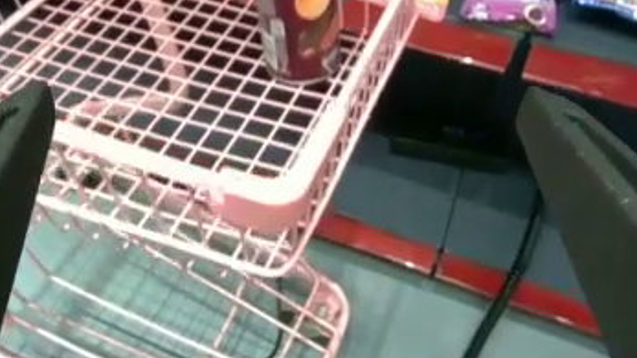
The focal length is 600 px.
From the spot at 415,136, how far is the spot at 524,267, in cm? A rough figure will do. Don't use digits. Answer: twenty-seven centimetres
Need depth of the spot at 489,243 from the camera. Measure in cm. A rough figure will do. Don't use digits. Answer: one hundred two centimetres
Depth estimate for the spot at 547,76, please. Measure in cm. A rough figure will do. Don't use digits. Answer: seventy-one centimetres
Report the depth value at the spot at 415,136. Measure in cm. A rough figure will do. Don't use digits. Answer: one hundred eight centimetres
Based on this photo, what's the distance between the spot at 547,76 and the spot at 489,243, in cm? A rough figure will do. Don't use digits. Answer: thirty-eight centimetres
